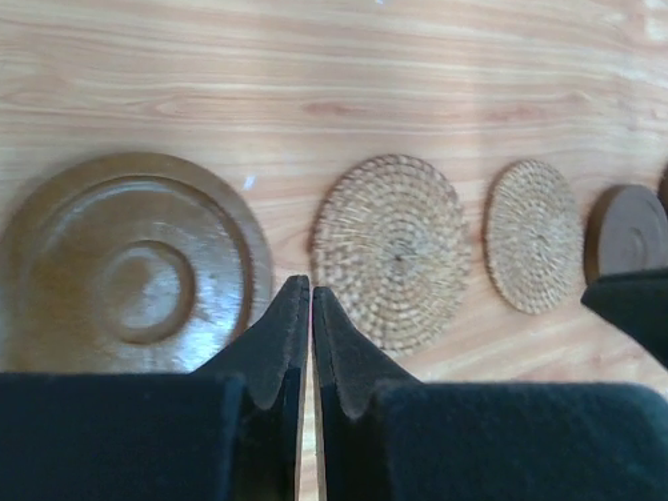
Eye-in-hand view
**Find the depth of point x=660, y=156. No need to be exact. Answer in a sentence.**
It's 18 inches away.

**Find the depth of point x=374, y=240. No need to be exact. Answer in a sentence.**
It's 11 inches away.

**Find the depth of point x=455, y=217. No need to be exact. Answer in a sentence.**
It's 12 inches away.

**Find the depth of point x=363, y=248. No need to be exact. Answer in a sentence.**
It's 10 inches away.

